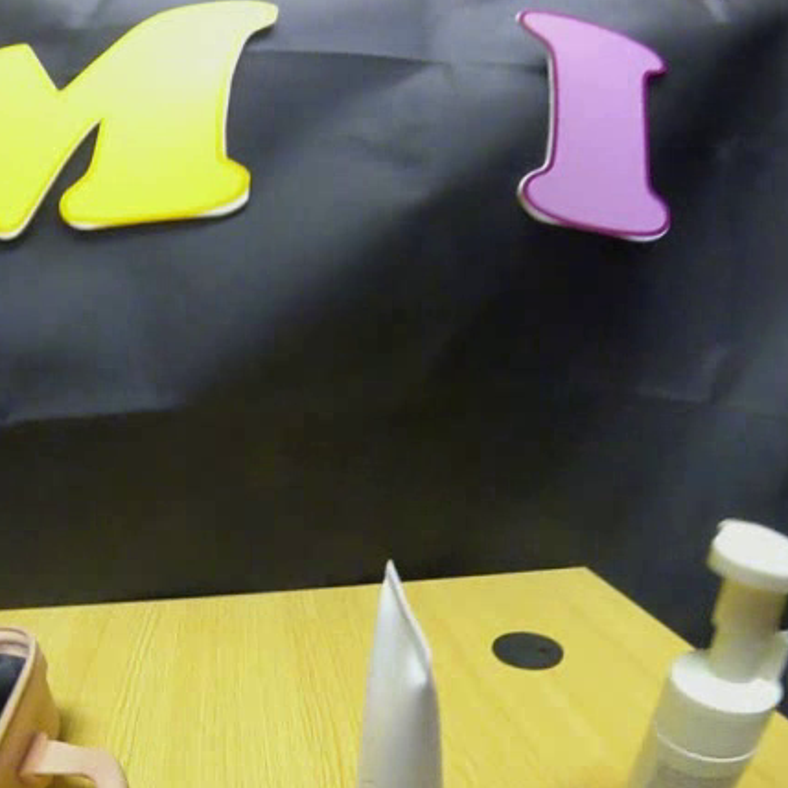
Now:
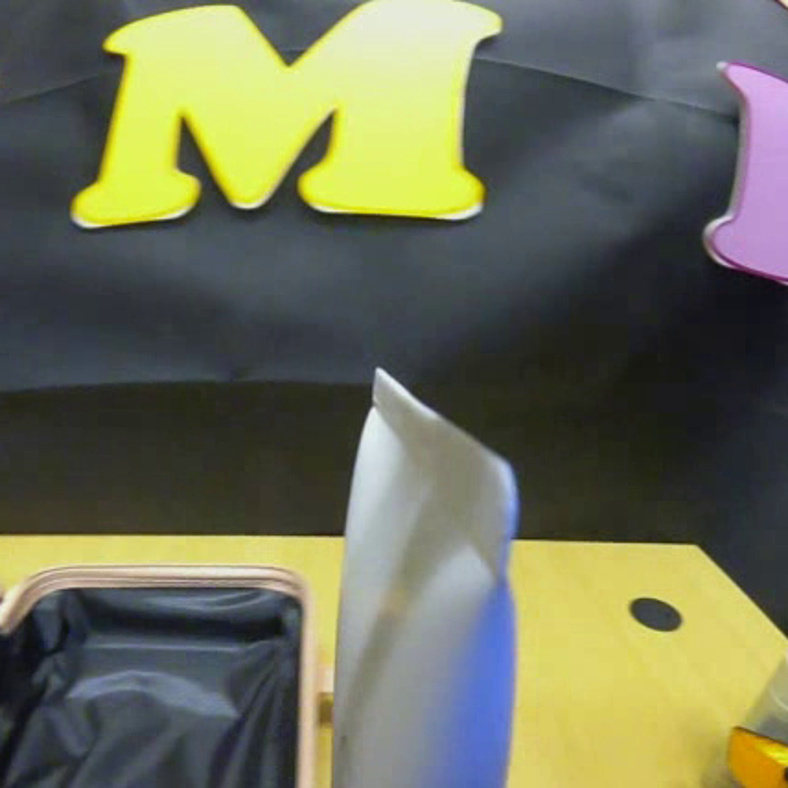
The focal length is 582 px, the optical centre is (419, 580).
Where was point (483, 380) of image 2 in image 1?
[269, 388]
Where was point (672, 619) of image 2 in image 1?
[550, 654]
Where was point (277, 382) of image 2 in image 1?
[40, 418]
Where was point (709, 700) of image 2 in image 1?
[595, 745]
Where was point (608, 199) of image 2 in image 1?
[397, 167]
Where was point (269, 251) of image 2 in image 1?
[36, 278]
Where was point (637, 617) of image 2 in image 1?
[503, 657]
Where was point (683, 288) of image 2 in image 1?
[498, 249]
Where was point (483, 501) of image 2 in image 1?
moved
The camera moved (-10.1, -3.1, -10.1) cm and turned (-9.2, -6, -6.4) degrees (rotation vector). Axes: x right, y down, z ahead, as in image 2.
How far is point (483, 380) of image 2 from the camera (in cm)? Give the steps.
Match in image 1: (269, 388)
Lens distortion: too large to triangulate
Depth by eye ≈ 45.9 cm
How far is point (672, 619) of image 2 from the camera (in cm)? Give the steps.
Match in image 1: (550, 654)
Lens distortion: too large to triangulate
Depth by eye ≈ 50.2 cm
